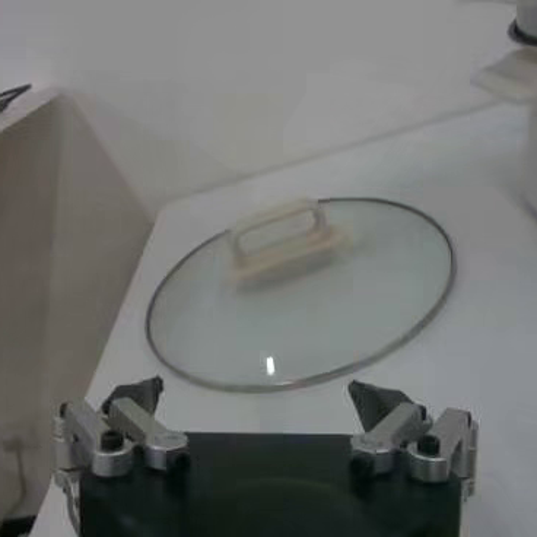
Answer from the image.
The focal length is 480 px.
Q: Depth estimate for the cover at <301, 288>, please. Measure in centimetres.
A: Looks like 42.4 centimetres.
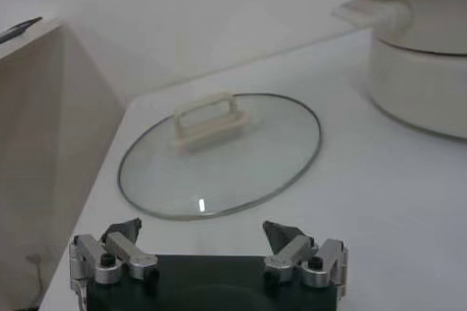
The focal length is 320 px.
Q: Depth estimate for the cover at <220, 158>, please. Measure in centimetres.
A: Looks like 40.7 centimetres.
